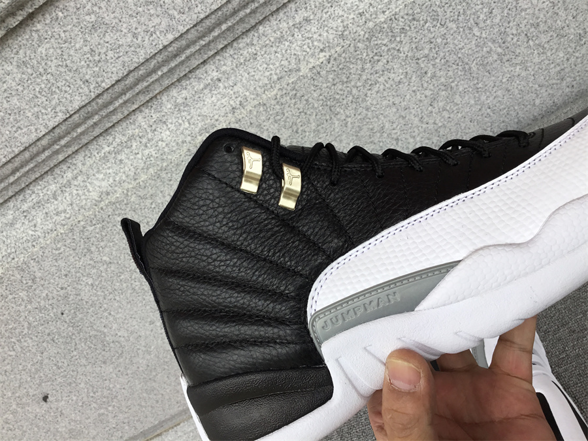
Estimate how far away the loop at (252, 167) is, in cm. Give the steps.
Edges: (252, 149), (250, 193)
Actual span ~ 2.4 cm
Span in the image = sqrt((252 - 250)**2 + (193 - 149)**2) = 44 px
Focal length ~ 530 px
Depth = focal length * actual span / span in the image = 530 * 2.4 / 44 = 28.9 cm
